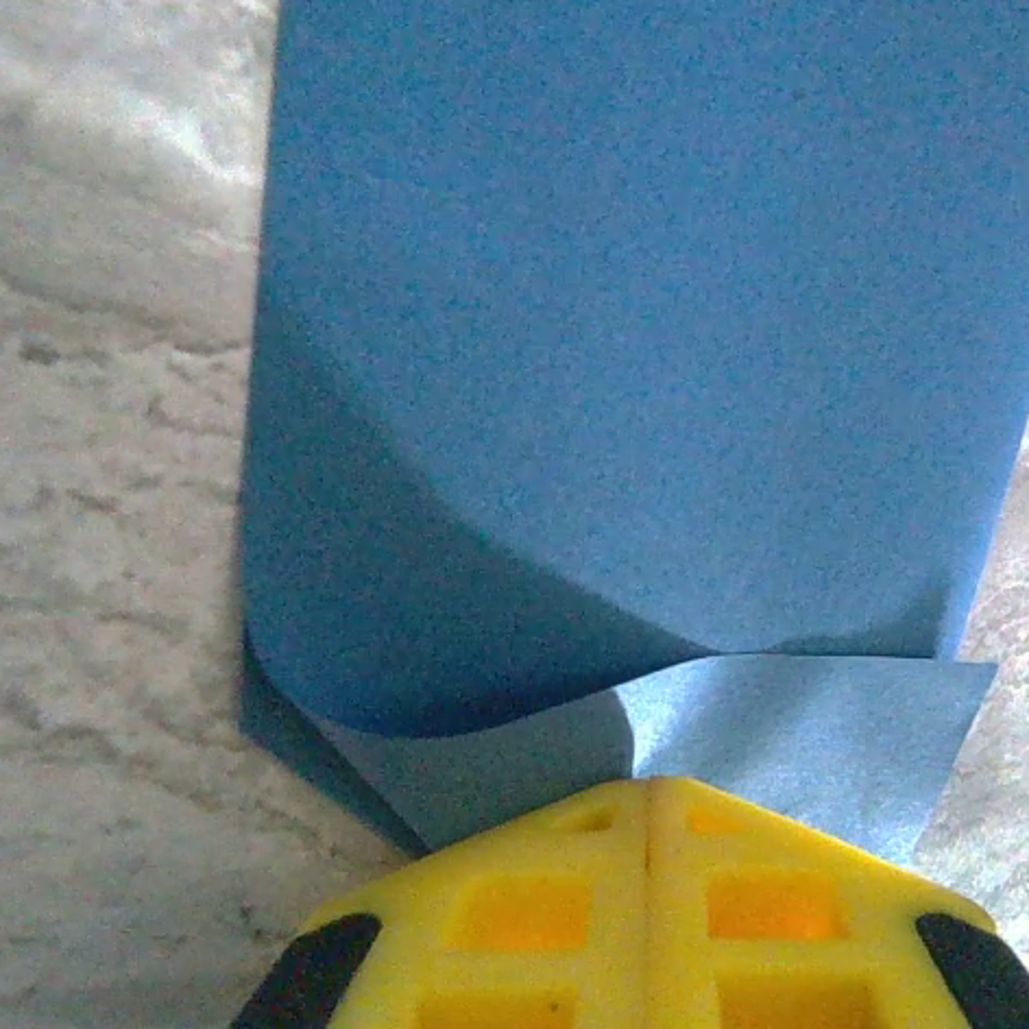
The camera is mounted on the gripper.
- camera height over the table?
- 6.0 centimeters.
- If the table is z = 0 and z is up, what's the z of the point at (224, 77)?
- 0.0 centimeters.
